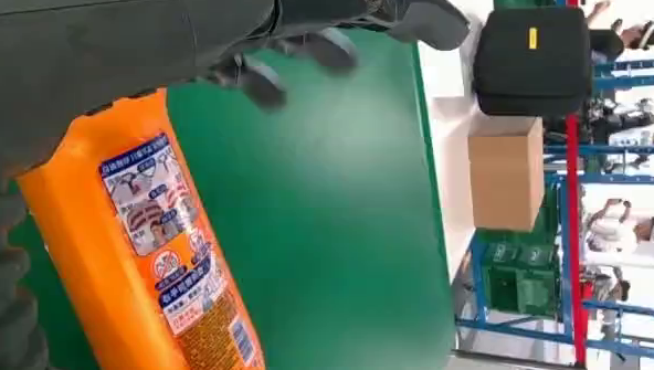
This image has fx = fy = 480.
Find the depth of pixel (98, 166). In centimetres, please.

Estimated at 23 cm.

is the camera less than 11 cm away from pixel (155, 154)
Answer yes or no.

no

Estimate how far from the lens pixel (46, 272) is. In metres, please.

That's 0.25 m.

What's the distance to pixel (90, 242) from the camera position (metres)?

About 0.23 m.

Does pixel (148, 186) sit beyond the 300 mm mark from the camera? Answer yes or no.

no

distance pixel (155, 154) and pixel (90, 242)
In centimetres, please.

My estimate is 5 cm.

